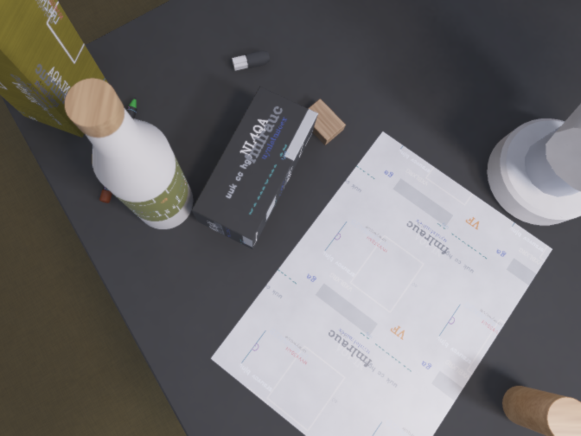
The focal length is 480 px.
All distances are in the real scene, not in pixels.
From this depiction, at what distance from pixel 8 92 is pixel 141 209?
182 millimetres

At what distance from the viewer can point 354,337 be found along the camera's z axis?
0.48m

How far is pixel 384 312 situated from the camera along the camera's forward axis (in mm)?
487

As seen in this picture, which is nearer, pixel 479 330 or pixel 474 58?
pixel 479 330

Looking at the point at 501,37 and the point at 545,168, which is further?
the point at 501,37

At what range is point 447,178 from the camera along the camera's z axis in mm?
522

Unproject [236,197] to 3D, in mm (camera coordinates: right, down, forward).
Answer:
(-50, -19, 444)

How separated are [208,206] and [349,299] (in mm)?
170

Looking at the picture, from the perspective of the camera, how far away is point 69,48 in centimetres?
42.0

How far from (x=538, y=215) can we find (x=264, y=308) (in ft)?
0.93

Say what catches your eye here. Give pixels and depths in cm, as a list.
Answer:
- box [255, 167]: 45.1 cm
- bottle [130, 156]: 32.0 cm
- cylinder [546, 412]: 40.8 cm

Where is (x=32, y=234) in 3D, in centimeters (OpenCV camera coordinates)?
(-63.0, 4.0, 113.2)

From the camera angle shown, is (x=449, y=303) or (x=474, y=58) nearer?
(x=449, y=303)

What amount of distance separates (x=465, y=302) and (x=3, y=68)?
1.547 ft

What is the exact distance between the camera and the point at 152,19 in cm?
53.8

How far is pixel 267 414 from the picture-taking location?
1.502 ft

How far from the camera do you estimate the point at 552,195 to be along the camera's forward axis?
19.22 inches

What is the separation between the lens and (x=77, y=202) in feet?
1.60
